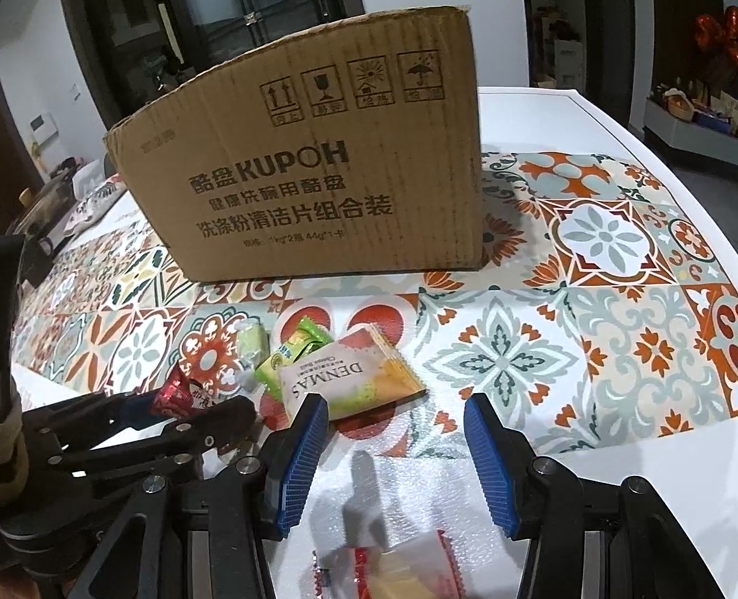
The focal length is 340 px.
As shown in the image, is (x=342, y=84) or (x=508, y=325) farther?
(x=508, y=325)

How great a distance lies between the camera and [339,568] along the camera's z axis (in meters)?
0.108

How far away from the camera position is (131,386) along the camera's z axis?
0.209m

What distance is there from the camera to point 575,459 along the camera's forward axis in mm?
115

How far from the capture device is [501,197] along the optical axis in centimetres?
24.8

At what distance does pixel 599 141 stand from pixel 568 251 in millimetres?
227

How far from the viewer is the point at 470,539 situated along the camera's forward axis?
107mm

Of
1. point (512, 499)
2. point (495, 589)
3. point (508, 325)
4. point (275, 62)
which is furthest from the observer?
point (508, 325)

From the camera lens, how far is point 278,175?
16.6 cm

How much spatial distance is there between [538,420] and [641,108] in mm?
2653

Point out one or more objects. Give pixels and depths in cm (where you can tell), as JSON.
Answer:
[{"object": "patterned table", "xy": [635, 317], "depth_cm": 15.0}, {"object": "clear red-trimmed packet", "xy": [391, 590]}]

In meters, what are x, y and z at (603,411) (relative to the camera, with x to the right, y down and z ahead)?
(0.110, 0.053, 0.124)

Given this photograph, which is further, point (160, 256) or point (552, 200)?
point (160, 256)

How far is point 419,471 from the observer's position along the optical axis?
133 millimetres

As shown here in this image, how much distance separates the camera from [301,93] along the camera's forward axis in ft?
0.422

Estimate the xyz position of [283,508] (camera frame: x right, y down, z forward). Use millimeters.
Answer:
(-21, 49, 67)

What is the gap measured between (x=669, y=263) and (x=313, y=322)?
0.805 ft

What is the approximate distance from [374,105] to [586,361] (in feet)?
0.525
